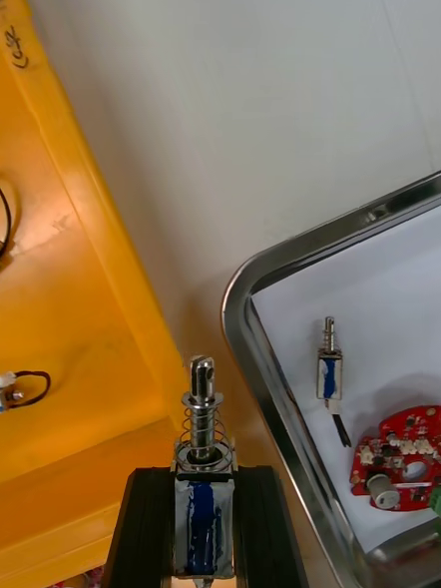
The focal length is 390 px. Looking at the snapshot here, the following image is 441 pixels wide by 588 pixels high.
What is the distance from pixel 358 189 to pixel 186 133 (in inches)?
4.42

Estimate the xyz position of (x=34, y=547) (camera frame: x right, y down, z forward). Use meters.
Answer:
(-0.095, 0.130, 0.196)

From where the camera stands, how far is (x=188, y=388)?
0.189 metres

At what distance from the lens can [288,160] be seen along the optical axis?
241mm

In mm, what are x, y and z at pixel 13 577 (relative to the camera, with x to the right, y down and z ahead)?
(-107, 147, 197)

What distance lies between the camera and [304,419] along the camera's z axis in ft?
0.874

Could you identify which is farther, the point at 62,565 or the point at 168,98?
the point at 168,98

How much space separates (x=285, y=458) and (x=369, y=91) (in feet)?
0.750

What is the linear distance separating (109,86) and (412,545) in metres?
0.367

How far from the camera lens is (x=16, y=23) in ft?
0.508

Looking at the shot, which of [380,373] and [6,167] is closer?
[6,167]

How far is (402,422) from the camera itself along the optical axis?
25.7 cm

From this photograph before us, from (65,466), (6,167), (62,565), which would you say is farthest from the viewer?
(65,466)

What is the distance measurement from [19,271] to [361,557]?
11.92 inches

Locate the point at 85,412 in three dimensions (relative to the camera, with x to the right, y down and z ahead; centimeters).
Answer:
(-8.9, 7.8, 25.4)

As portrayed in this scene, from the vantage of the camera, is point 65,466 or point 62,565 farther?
point 65,466

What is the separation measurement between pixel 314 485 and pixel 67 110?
0.249 m

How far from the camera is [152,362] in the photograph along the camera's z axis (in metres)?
0.186

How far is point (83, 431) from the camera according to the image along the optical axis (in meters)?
0.256

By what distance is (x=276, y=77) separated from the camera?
233mm

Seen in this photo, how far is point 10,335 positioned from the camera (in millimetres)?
241

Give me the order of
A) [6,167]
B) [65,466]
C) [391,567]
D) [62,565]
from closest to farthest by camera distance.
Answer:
[62,565] → [6,167] → [65,466] → [391,567]

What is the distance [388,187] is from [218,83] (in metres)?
0.123
